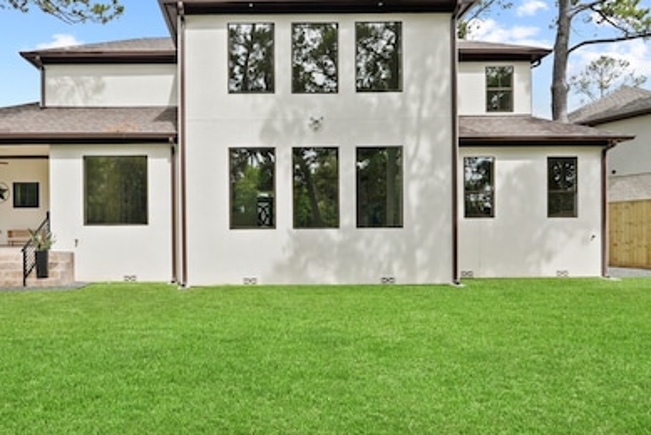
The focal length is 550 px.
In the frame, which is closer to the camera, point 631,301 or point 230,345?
point 230,345

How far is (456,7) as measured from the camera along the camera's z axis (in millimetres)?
13040

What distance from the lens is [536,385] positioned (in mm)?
5044

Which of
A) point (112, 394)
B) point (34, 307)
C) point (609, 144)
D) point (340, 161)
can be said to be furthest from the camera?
point (609, 144)

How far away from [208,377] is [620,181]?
854 inches

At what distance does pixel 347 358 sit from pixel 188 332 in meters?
2.23

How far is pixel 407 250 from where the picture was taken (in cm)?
1266

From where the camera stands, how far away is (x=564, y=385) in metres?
5.07

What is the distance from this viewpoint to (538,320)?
315 inches

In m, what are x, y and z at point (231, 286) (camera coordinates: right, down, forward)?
(-2.02, 1.49, 11.54)

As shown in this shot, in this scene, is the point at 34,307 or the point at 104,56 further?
the point at 104,56

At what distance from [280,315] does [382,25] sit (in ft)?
25.7

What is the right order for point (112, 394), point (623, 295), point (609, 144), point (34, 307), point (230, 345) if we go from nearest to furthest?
point (112, 394)
point (230, 345)
point (34, 307)
point (623, 295)
point (609, 144)

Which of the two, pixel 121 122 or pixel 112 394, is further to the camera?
pixel 121 122

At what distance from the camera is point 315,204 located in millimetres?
12428

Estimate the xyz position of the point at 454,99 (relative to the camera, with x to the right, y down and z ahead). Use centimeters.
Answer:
(277, -258, 1292)

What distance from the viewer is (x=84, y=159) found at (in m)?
12.3

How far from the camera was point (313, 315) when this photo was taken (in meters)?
8.12

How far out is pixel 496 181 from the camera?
14397 millimetres

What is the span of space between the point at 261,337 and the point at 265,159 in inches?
255

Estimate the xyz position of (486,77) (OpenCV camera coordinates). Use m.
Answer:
(4.50, -3.97, 16.92)

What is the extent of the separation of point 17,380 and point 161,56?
39.3 feet

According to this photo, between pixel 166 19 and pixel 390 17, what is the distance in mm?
5264
